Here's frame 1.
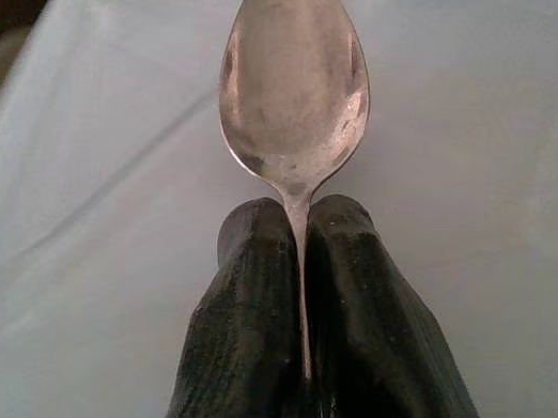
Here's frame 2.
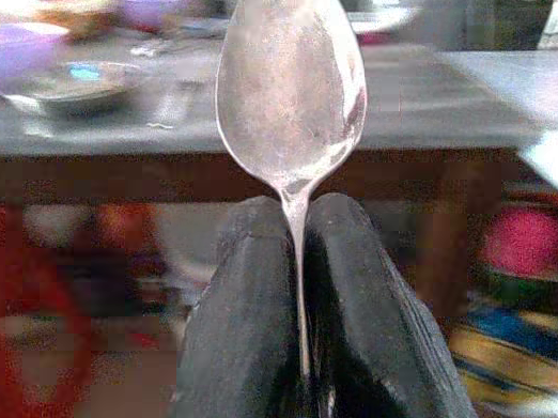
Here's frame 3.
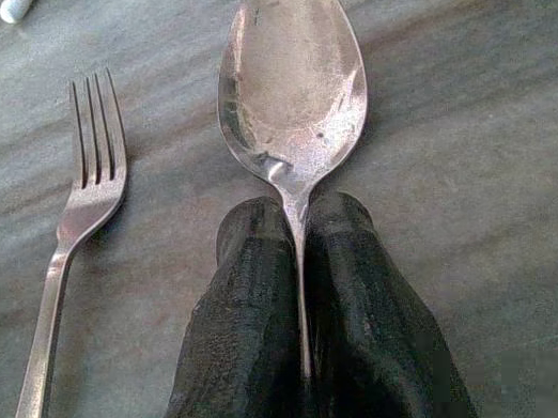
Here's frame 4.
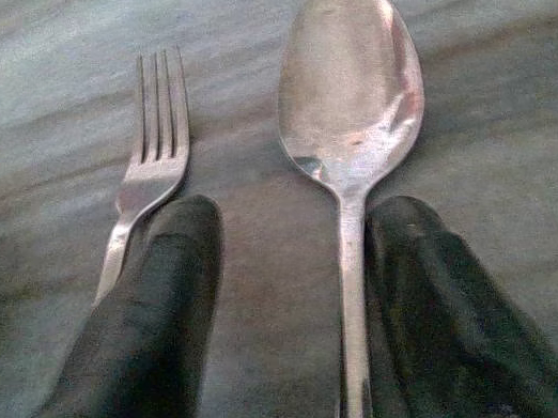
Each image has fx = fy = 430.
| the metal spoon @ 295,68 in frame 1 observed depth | 0.114 m |
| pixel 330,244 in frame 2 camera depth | 0.075 m |
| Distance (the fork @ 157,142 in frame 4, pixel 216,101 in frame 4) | 0.023 m |
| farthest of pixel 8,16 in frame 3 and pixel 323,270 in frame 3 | pixel 8,16 in frame 3 |
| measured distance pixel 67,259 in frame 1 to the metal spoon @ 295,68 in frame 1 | 0.081 m |
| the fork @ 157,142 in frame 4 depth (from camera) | 0.133 m |
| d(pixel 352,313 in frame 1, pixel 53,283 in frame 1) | 0.086 m |
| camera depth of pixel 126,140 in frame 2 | 0.389 m |
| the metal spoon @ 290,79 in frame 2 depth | 0.112 m |
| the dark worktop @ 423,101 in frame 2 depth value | 0.462 m |
